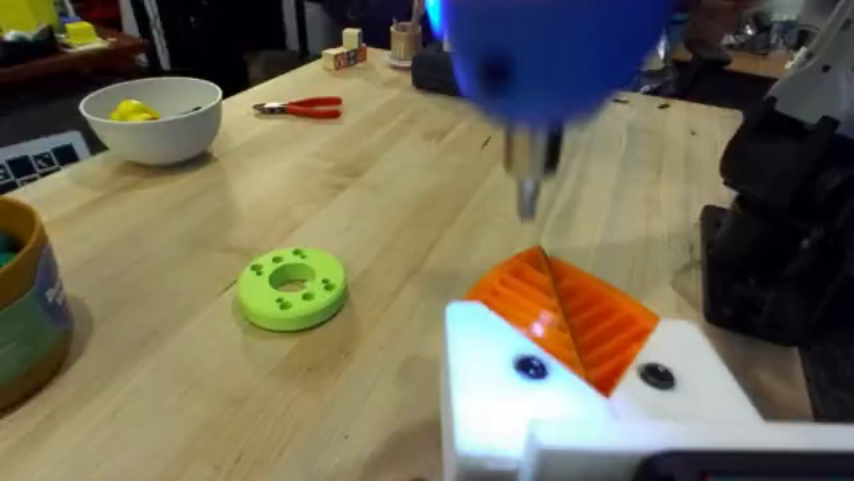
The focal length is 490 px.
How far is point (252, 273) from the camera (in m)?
0.406
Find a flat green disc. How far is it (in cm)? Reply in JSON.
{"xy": [295, 286], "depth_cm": 42.0}
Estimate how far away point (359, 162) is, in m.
0.623
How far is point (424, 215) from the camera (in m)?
0.527
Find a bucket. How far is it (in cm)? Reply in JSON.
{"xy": [27, 314], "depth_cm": 30.1}
